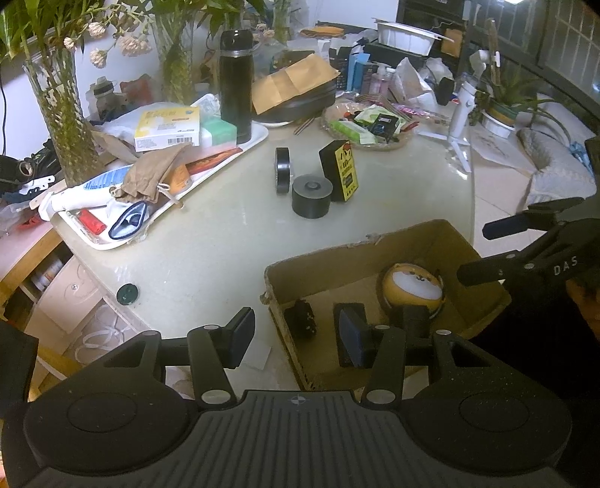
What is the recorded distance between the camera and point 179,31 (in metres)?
0.384

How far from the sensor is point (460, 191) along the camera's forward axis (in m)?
0.503

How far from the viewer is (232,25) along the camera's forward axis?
0.528m

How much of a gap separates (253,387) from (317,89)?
0.622m

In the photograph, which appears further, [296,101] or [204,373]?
[296,101]

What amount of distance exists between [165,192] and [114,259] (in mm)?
122

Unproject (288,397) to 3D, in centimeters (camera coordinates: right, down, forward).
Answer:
(-0.2, 3.6, 6.2)

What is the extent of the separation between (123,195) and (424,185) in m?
0.525

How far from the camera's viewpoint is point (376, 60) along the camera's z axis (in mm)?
778

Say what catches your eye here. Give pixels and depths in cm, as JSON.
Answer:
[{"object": "white tray", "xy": [111, 244], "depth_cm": 32.1}, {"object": "white tripod", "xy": [459, 120], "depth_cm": 56.4}, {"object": "yellow dog-faced round case", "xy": [413, 287], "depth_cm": 28.1}, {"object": "open cardboard box", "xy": [356, 255], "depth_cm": 29.2}, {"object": "black flask", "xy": [235, 83], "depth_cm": 44.9}]

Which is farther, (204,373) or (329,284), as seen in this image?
(329,284)

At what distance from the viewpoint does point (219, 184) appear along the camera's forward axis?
454mm

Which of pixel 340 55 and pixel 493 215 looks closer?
pixel 340 55

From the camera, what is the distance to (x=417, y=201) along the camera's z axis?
1.522 feet

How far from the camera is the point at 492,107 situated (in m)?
1.234

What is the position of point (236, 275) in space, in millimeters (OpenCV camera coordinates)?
(-75, 30, 335)

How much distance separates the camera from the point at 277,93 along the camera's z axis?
0.531 metres

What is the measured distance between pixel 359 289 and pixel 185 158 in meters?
0.359
